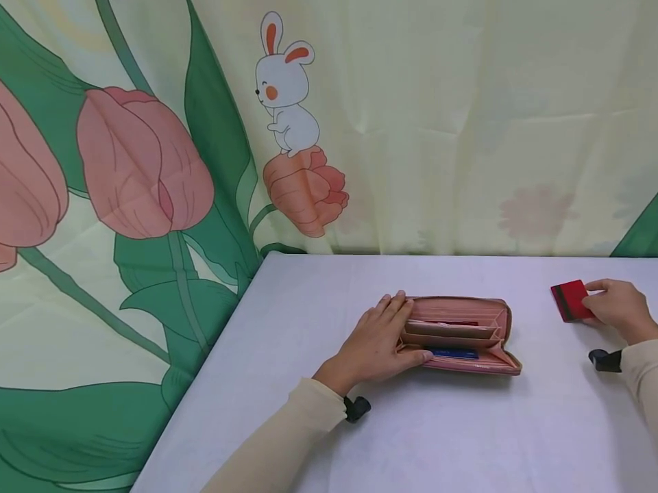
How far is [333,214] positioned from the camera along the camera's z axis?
0.781m

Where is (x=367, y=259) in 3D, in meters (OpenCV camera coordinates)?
(0.097, 0.035, 0.793)

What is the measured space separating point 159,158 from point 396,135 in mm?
421

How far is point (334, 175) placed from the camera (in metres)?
0.700

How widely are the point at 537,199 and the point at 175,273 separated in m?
0.717

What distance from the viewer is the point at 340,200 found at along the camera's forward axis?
0.746 metres

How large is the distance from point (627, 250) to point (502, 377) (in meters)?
0.444

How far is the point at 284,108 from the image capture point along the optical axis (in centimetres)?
60.4

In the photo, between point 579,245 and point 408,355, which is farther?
point 579,245

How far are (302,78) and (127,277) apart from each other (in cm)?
46.8

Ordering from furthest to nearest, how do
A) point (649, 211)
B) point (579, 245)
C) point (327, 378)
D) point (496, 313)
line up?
point (579, 245) → point (649, 211) → point (496, 313) → point (327, 378)

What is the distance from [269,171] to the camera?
66.2 centimetres

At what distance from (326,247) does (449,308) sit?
37.7 cm

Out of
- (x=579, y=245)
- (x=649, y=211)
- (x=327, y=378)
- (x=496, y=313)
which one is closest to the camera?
(x=327, y=378)

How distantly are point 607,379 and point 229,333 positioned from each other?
2.173 feet

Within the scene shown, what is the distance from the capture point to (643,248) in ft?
2.003

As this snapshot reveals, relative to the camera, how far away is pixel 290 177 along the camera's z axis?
67.7cm

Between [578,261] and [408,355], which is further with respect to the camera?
[578,261]

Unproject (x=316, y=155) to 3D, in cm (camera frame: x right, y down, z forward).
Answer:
(-2.4, -20.9, 67.2)

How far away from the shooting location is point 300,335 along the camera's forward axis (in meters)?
0.643

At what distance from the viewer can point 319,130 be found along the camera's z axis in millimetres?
628

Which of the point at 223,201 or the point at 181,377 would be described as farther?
the point at 223,201

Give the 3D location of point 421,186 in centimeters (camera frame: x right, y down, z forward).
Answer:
(19.1, -13.8, 64.7)
